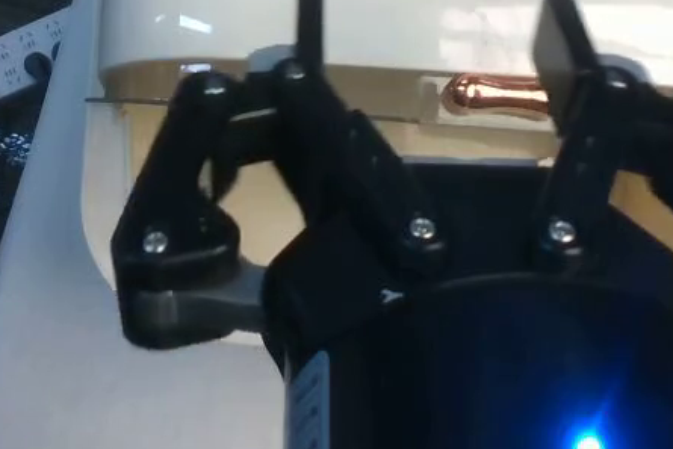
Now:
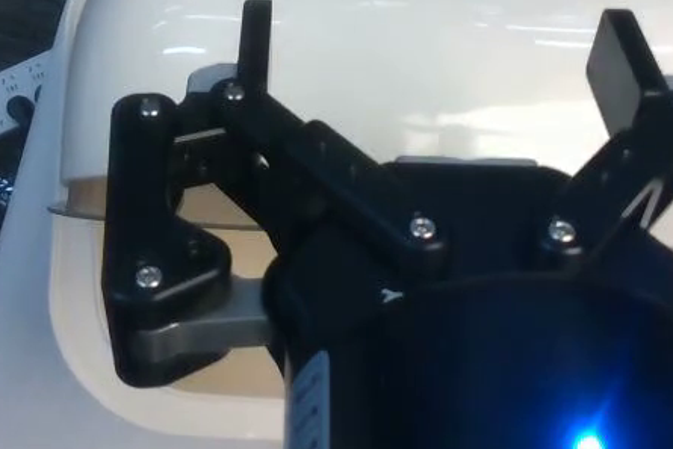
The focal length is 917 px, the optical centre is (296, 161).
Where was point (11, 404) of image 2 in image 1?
[36, 325]
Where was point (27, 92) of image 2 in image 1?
[45, 49]
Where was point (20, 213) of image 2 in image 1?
[47, 138]
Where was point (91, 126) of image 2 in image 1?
[129, 16]
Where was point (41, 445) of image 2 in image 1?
[66, 365]
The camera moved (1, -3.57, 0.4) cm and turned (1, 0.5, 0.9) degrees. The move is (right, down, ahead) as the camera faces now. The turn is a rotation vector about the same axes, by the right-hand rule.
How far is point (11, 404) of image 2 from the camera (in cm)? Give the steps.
In image 1: (36, 325)
Lens distortion: small
With the camera's turn undone = (36, 325) rotated by (-1, -0.5, -0.9) degrees = (29, 346)
Disparity in y = 346 - 404 = -58 px
Pixels from centre = 346 - 161 = 185 px
Depth = (focal length * move down - pixels from centre * move ahead) / disparity = (917 * (-3.57) - 185 * 0.4) / (-58) = (-3273.69 - 74) / (-58) = -3347.69 / (-58) = 57.7 cm
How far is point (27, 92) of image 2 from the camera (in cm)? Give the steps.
In image 1: (45, 49)
Lens distortion: small
With the camera's turn undone = (45, 49) rotated by (-1, -0.5, -0.9) degrees = (35, 69)
Disparity in y = 69 - 92 = -23 px
Pixels from centre = 69 - 161 = -92 px
Depth = (focal length * move down - pixels from centre * move ahead) / disparity = (917 * (-3.57) - (-92) * 0.4) / (-23) = (-3273.69 - (-36.8)) / (-23) = -3236.89 / (-23) = 140.7 cm
